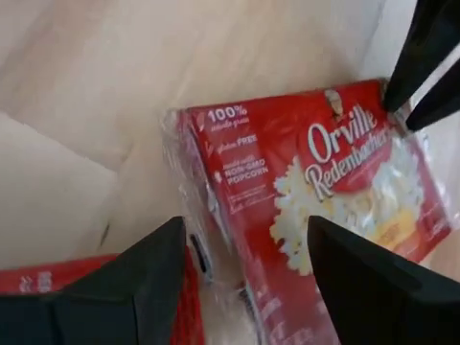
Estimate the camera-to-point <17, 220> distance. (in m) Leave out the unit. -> 0.089
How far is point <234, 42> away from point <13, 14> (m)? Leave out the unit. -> 0.081
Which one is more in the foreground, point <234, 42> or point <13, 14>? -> point <13, 14>
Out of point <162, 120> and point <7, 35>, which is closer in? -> point <7, 35>
